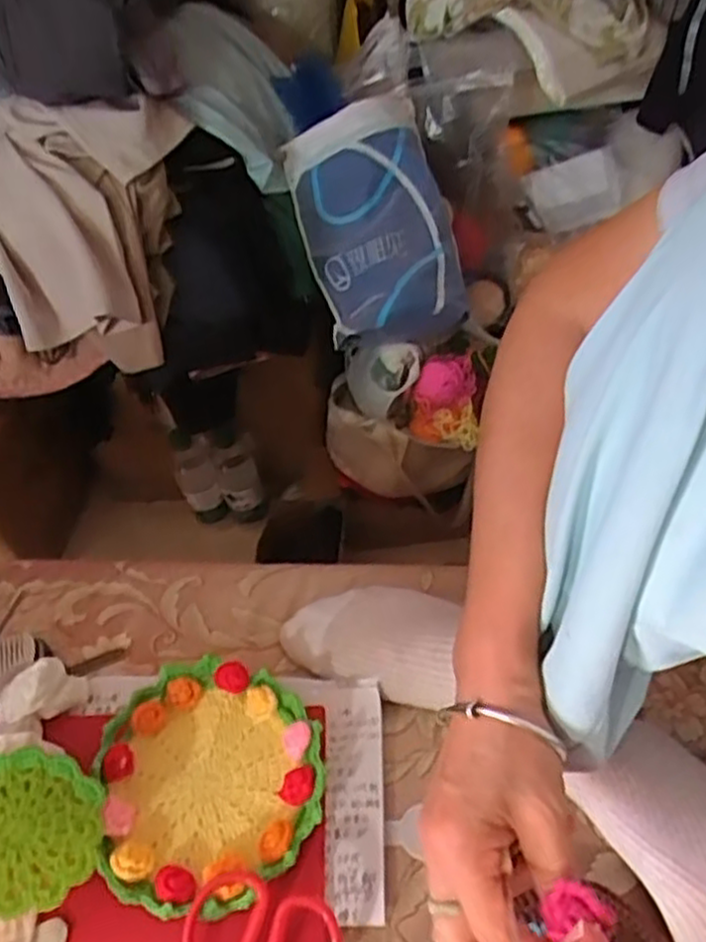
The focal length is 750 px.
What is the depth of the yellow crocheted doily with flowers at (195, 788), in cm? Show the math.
Endpoints: (179, 664), (179, 918)
True span ≈ 15.7 cm
Apparent span = 918 - 664 = 254 px
Distance from the camera = focal length * true span / apparent span = 750 * 15.7 / 254 = 46.4 cm
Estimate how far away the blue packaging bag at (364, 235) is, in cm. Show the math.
Endpoints: (354, 101), (425, 343)
True span ≈ 29.5 cm
Apparent span = sqrt((425 - 354)^2 + (343 - 101)^2) = 252 px
Distance from the camera = focal length * true span / apparent span = 750 * 29.5 / 252 = 87.8 cm
